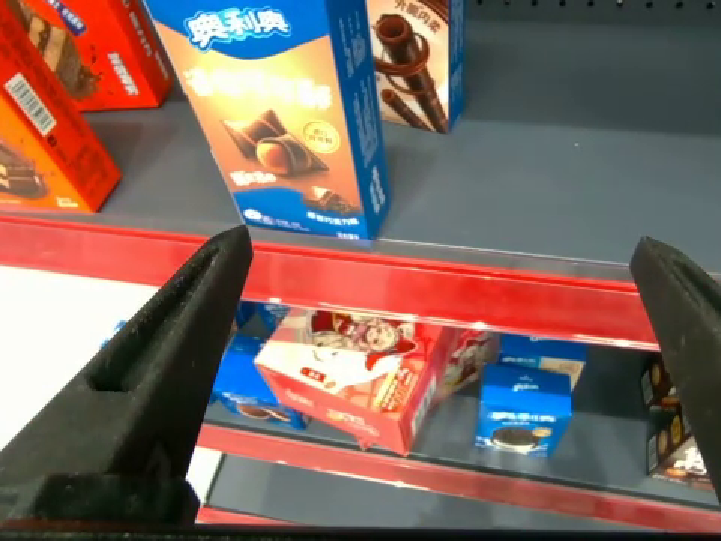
- What's the length of the vector from point (x=332, y=134) to the blue-and-tan box near (x=290, y=113)?
- 0.8 inches.
- How much more depth does point (x=42, y=80) have than the blue-and-tan box near (x=290, y=113)?
- 2.4 inches.
- Camera-to-point (x=47, y=445) range?
- 2.9 inches.
- What's the camera's distance to point (x=227, y=95)?
- 9.2 inches.
- What is the depth value of point (x=451, y=211)?
- 11.8 inches.
- How far is point (x=42, y=80) to point (x=227, y=95)?
- 5.2 inches.
- Point (x=539, y=142) closer than 5 inches to the lens? Return a boolean.
- False
- For the log: distance between point (x=47, y=445) and point (x=706, y=259)?
- 11.8 inches.
